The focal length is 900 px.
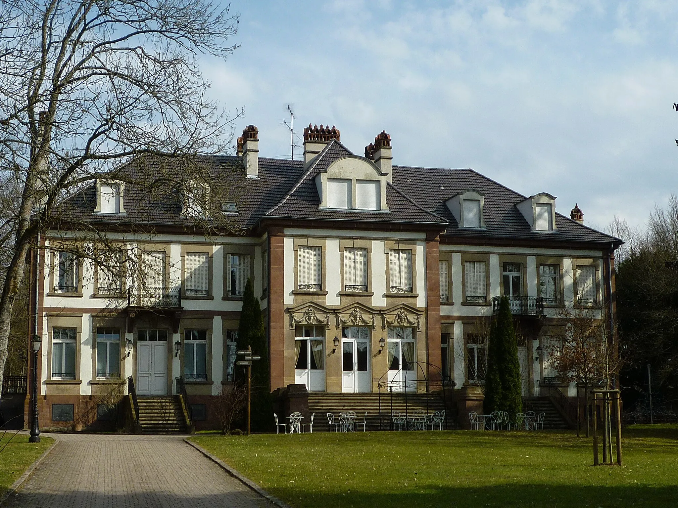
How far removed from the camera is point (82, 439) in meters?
26.2

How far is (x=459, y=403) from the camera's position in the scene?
3181 cm

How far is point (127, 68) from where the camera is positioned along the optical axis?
44.5ft

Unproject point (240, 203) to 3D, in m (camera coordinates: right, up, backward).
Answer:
(-1.70, 0.87, -15.62)

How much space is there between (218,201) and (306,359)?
65.9ft

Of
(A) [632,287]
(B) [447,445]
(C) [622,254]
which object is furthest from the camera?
(C) [622,254]

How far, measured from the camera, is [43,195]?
504 inches

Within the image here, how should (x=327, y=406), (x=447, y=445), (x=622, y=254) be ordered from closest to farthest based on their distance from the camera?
(x=447, y=445)
(x=327, y=406)
(x=622, y=254)

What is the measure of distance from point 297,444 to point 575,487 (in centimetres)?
979

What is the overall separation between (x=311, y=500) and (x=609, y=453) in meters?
7.22

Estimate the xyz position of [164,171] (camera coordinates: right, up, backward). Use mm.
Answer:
(-2591, 1218, -13375)

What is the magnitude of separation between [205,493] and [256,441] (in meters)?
9.60

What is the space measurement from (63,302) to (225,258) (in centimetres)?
621

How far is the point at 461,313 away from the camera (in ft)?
121

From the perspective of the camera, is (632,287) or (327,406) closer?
(327,406)

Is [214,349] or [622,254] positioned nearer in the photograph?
[214,349]

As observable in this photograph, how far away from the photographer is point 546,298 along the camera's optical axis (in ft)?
124

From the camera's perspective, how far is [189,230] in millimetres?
33406

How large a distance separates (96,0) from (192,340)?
22.3 metres

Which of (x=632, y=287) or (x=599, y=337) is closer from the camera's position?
(x=599, y=337)

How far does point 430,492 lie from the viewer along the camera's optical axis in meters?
14.0

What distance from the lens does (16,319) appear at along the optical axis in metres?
37.7

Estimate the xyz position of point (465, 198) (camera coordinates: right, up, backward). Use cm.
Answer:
(530, 231, -3778)
